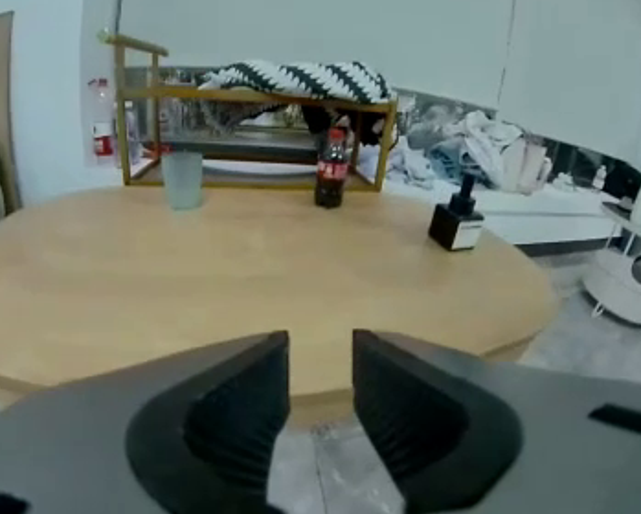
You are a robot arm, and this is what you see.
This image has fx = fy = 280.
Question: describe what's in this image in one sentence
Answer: A gripper with two black fingers faces a light wood table with a frosted cup, a dark soda bottle with a red cap and a black pump bottle, with a wooden rack and piles of cloth behind.

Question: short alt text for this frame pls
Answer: Gripper facing cup and bottles on wooden table

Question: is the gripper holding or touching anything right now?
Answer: No, the fingers are open with nothing between them.

Question: I'd like the distance from the camera to the point at (x=245, y=204). I need it in mm.
Answer: 555

